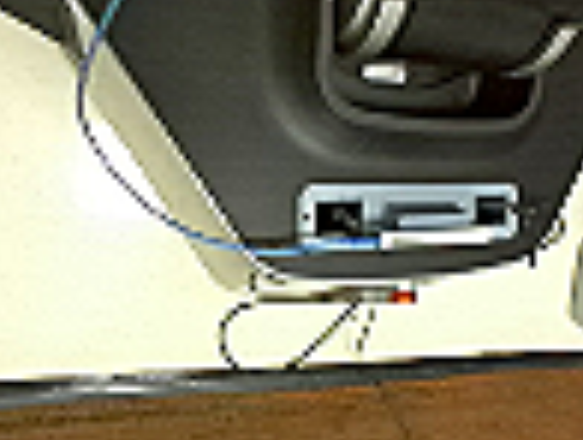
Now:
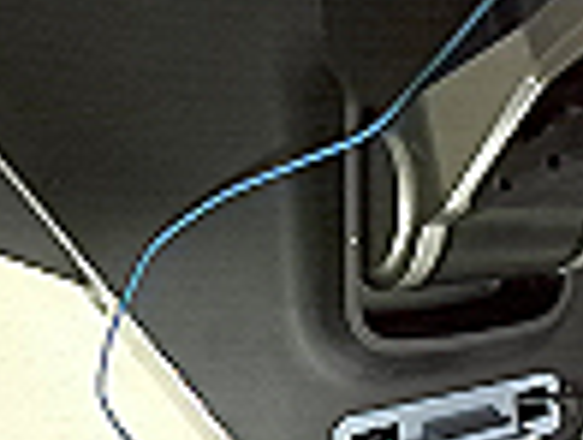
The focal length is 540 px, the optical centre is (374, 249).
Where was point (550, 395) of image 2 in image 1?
[509, 204]
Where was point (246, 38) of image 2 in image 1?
out of view
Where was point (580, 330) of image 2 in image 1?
[545, 149]
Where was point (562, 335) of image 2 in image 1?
[527, 150]
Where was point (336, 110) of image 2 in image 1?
out of view
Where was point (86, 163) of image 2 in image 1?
out of view
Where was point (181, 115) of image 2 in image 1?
out of view
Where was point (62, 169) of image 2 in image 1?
out of view
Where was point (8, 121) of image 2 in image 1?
out of view
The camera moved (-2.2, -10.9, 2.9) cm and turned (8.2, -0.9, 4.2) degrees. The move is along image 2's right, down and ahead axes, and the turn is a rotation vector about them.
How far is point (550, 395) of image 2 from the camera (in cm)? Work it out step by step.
Same point in image 1: (509, 204)
Lens distortion: small
Corrected for the turn = (509, 204) rotated by (-8.2, 0.9, -4.2) degrees = (517, 271)
Disparity in y = 271 − 395 = -124 px
Pixels from centre = 271 − 249 = 22 px
Depth = (focal length × move down − pixels from centre × move ahead) / disparity = (540 × (-10.9) − 22 × 2.9) / (-124) = (-5886 − 63.8) / (-124) = -5949.8 / (-124) = 48.0 cm
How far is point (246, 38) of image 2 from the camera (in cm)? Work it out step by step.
Same point in image 1: out of view, so can't triangulate
Depth by eye ≈ 36.1 cm
